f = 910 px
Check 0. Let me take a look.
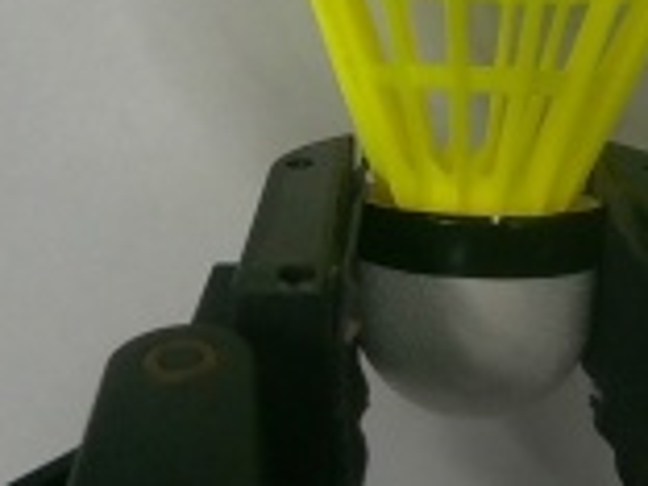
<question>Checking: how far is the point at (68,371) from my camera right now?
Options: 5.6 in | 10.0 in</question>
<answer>5.6 in</answer>
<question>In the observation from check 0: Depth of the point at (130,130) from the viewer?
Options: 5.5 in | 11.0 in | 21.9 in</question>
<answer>5.5 in</answer>
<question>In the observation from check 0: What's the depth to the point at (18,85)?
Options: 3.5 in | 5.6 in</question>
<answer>5.6 in</answer>
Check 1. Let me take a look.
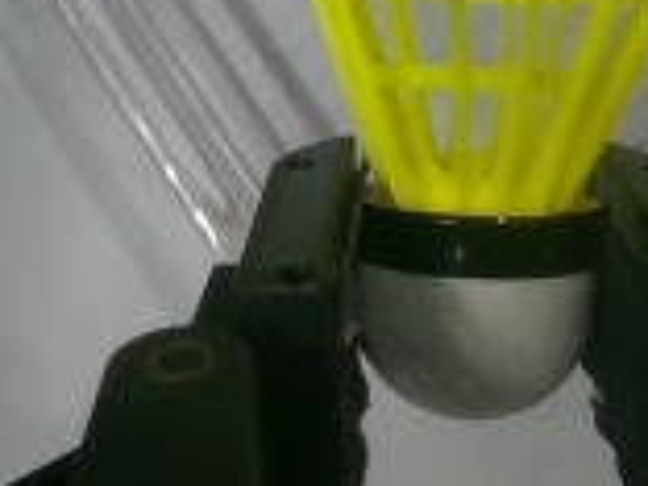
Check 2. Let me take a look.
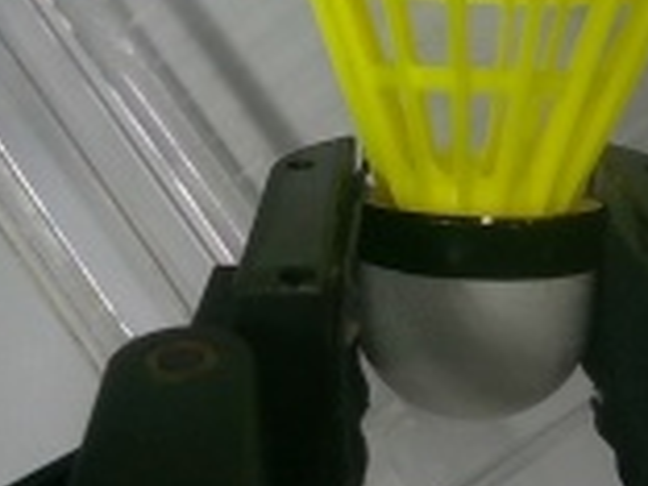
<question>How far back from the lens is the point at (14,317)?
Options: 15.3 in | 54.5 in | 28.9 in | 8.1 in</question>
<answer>8.1 in</answer>
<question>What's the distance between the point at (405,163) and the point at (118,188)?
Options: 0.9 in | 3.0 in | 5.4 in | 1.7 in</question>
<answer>5.4 in</answer>
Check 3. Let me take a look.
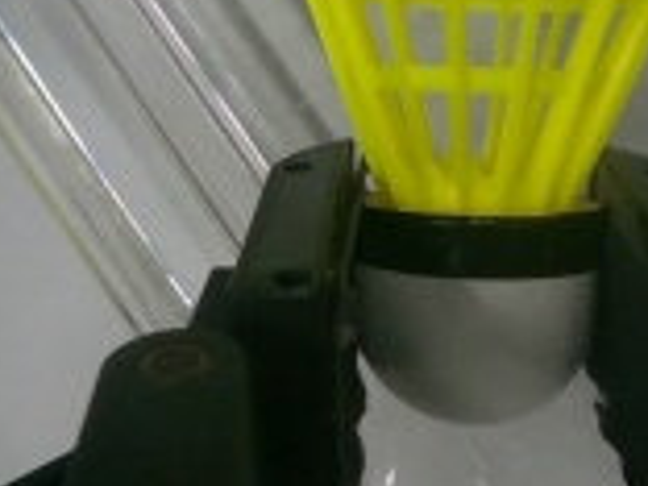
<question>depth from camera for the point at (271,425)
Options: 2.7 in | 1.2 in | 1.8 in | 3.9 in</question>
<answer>2.7 in</answer>
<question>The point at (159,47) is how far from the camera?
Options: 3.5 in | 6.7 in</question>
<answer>6.7 in</answer>
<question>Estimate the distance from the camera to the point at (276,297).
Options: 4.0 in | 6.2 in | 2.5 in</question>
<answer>2.5 in</answer>
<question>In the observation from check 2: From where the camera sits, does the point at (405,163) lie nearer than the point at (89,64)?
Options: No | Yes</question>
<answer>Yes</answer>
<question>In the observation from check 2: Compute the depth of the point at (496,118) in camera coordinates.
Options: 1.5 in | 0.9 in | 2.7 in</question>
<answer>2.7 in</answer>
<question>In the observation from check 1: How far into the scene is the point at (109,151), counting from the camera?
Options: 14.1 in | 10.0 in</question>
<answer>10.0 in</answer>
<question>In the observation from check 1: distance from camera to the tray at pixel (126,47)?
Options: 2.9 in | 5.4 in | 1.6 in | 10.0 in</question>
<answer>10.0 in</answer>
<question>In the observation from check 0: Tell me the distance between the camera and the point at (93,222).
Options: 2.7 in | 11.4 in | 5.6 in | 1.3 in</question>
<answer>5.6 in</answer>
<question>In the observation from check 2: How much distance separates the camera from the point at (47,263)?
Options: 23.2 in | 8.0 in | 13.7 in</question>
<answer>8.0 in</answer>
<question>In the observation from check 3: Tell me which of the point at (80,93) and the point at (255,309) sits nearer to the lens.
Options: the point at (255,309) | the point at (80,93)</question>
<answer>the point at (255,309)</answer>
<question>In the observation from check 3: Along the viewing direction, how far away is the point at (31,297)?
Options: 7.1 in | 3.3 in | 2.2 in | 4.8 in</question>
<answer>7.1 in</answer>
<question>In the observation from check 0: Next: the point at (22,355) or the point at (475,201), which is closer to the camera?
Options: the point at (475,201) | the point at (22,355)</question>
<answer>the point at (475,201)</answer>
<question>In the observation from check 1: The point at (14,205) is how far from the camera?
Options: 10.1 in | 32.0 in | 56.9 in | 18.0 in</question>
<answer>10.1 in</answer>
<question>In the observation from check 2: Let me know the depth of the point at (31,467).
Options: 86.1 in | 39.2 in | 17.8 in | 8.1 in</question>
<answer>8.1 in</answer>
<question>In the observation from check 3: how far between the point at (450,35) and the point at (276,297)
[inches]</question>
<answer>1.0 in</answer>
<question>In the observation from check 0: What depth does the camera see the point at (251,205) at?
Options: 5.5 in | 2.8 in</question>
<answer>5.5 in</answer>
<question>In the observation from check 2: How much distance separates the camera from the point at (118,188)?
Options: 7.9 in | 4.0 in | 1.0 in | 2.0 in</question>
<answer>7.9 in</answer>
